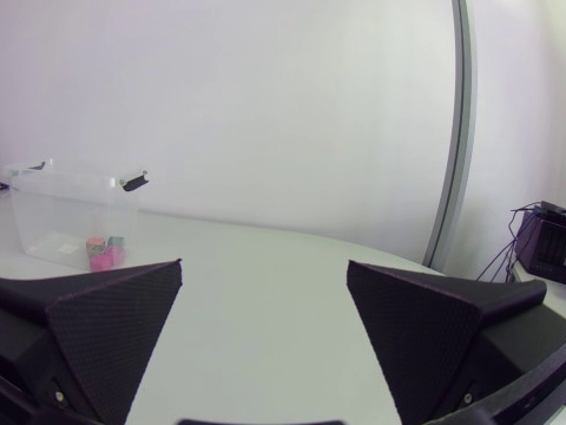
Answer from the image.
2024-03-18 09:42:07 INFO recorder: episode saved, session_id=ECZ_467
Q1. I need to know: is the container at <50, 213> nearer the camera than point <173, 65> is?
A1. Yep

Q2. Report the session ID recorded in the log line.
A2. ECZ_467

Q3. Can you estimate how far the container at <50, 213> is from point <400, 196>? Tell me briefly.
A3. Roughly 95.6 centimeters.

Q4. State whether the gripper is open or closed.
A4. The gripper is open, with nothing between its fingers.

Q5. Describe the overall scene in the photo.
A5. A pale table stands against a plain white wall, with a clear plastic bin holding a few small colored blocks on the left. Two dark, textured gripper fingers reach in from the bottom corners. A dark device with loose cables sits at the right edge, beyond a grey vertical strip on the wall.

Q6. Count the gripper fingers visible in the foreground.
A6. Two fingers

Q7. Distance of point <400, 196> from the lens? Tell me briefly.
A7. Close to 85.6 centimeters.

